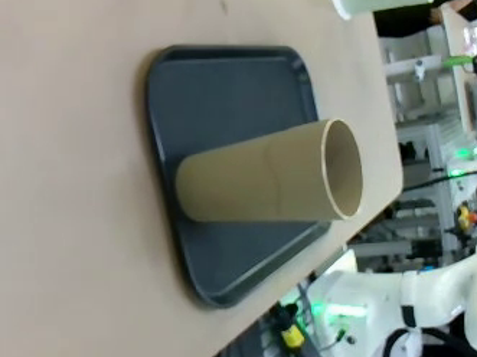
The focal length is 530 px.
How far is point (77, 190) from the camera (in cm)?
38.3
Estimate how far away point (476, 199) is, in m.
2.420
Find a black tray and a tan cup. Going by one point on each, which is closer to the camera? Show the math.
Black tray: pixel (212, 95), depth ~ 54.4 cm
Tan cup: pixel (296, 174), depth ~ 40.6 cm
Depths: 40.6 < 54.4
Answer: tan cup
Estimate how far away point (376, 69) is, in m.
1.050
